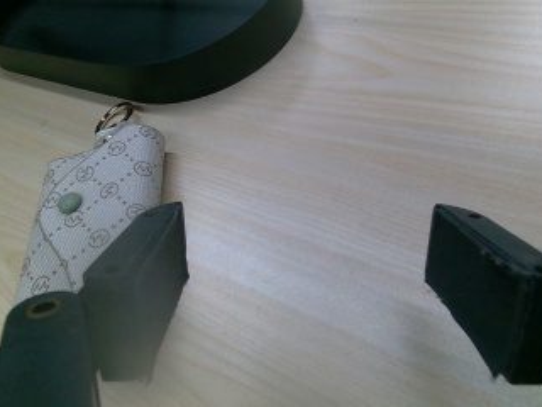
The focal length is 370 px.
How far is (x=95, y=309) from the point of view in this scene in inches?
2.58

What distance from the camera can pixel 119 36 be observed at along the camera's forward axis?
0.275 meters

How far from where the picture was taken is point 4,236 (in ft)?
0.655

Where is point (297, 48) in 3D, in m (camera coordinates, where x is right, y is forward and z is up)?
(0.016, 0.221, 0.093)

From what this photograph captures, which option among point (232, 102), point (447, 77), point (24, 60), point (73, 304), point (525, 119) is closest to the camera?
point (73, 304)

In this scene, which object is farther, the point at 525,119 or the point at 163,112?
the point at 163,112

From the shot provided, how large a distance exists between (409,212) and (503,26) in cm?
12.2

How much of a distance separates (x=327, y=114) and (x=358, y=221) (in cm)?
6.3

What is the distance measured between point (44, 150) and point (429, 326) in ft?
0.771

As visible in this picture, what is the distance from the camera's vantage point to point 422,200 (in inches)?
6.02

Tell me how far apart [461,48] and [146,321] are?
0.200m

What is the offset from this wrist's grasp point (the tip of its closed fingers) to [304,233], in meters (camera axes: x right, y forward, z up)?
(0.005, 0.047, -0.006)

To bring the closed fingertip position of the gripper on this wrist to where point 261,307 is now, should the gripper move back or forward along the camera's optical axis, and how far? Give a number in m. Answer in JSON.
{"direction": "forward", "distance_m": 0.035}

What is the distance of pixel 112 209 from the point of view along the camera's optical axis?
157 mm

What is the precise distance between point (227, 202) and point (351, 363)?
89 millimetres

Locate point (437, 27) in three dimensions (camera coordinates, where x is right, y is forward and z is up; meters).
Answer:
(0.092, 0.201, 0.097)

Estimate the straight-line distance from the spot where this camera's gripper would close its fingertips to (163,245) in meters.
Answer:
0.045

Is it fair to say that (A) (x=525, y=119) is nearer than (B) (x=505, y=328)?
No

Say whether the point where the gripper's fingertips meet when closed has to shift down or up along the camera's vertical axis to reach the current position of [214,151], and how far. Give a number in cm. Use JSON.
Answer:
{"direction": "up", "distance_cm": 3.4}

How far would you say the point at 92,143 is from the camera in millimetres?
222

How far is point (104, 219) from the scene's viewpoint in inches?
6.07

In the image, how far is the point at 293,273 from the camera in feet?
0.496

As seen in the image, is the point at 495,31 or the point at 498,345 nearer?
the point at 498,345

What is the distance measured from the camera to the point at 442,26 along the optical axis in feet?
0.660

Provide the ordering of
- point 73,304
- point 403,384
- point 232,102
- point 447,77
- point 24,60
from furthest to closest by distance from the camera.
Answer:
point 24,60
point 232,102
point 447,77
point 403,384
point 73,304

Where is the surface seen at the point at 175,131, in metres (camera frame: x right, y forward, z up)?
(-0.055, 0.210, 0.041)

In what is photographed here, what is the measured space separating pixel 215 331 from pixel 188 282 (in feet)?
0.084
